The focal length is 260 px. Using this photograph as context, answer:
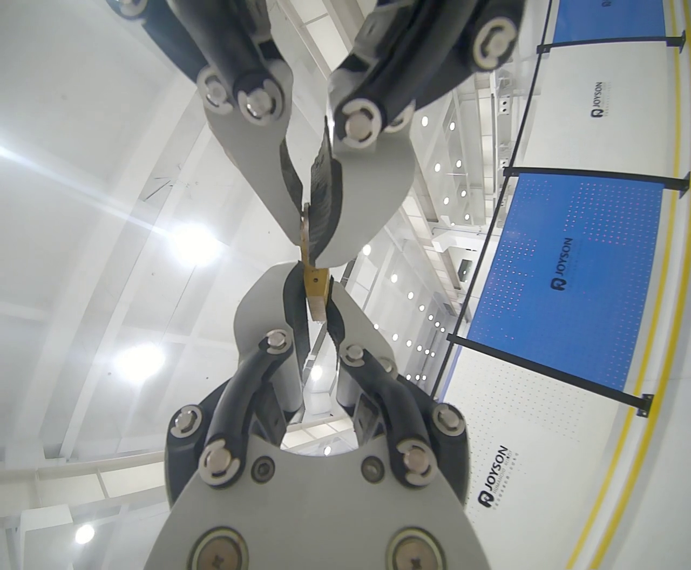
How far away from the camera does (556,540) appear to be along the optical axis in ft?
3.36

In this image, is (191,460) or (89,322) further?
(89,322)

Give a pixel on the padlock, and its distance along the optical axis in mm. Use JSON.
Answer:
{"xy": [315, 292], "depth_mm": 123}

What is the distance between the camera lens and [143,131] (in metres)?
2.38

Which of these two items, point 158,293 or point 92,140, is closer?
point 92,140

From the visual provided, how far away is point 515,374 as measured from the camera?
1393mm

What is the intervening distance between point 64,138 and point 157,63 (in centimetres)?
119.6

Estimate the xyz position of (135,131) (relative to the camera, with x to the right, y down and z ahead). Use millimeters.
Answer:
(-1833, -1504, 2351)

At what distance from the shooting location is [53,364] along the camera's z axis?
2141 mm

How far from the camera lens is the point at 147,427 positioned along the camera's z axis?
3.17 m

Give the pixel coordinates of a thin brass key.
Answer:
[306,232]

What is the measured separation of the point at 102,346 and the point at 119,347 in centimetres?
16.3

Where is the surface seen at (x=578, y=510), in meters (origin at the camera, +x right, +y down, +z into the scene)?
(1.167, 1.028, 1.039)

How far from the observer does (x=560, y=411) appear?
4.073ft

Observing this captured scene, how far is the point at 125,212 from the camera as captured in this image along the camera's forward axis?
236.9 cm

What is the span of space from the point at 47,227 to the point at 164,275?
41.15 inches

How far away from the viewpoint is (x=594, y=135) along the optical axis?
1576mm

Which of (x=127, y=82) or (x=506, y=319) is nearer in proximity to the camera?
(x=506, y=319)

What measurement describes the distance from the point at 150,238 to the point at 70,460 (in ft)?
8.18
